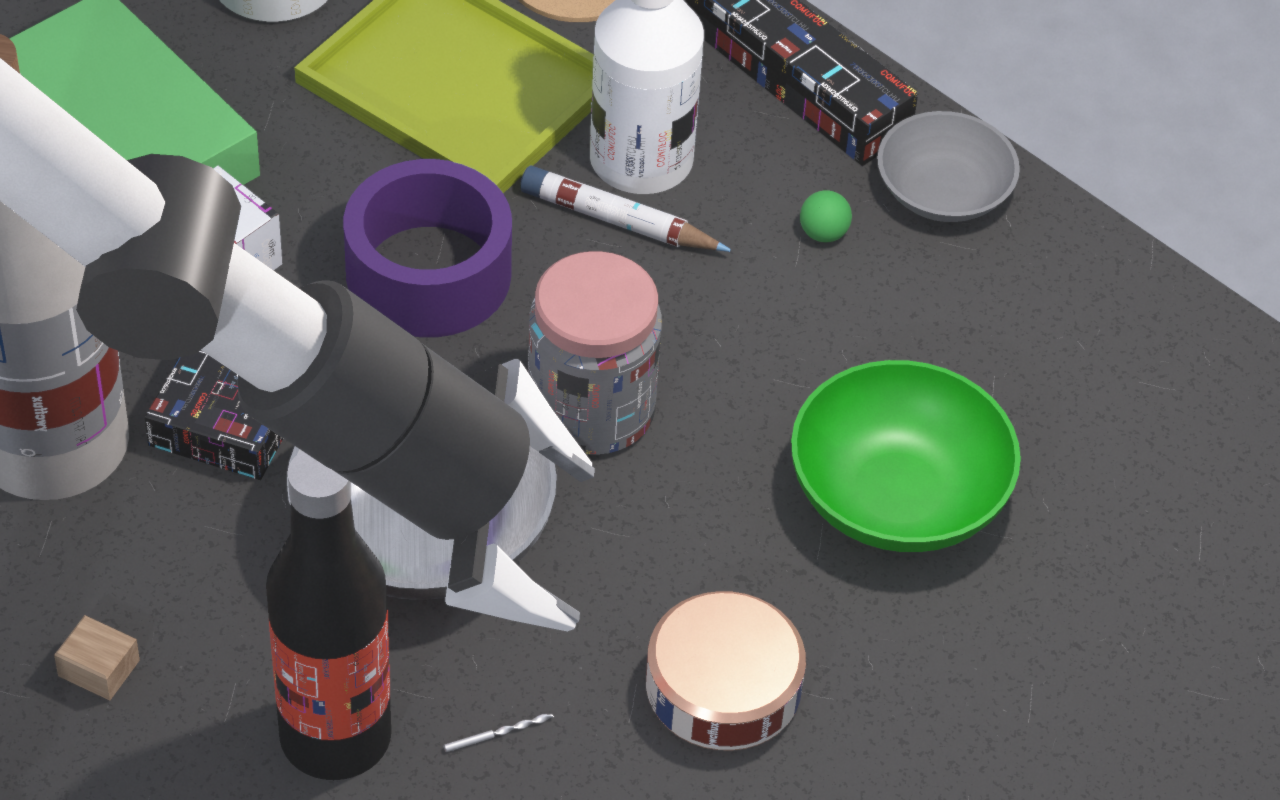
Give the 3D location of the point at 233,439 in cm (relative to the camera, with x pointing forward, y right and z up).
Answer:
(176.5, -22.9, -2.2)

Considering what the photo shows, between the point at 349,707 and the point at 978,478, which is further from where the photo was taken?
the point at 978,478

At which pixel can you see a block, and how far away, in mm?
[97,657], 1676 mm

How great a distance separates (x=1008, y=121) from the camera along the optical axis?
3235 millimetres

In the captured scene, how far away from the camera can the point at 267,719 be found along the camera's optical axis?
66.29 inches

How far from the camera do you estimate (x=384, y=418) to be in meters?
1.228

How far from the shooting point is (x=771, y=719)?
5.472 ft

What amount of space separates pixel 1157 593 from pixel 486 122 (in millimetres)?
518

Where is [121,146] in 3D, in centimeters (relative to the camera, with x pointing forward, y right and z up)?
(188.3, -31.1, 15.2)

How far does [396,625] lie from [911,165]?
46.3cm

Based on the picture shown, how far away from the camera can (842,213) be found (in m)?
1.892

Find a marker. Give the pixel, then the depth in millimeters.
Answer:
(615,210), 1902 millimeters

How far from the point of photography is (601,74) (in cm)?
187.2

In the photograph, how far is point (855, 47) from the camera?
196.5 cm

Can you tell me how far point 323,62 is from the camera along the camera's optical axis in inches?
78.06

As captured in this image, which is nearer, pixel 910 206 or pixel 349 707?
pixel 349 707

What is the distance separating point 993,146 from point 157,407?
1.785ft

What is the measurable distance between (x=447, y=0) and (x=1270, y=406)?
58.8cm

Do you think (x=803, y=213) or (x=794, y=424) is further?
(x=803, y=213)
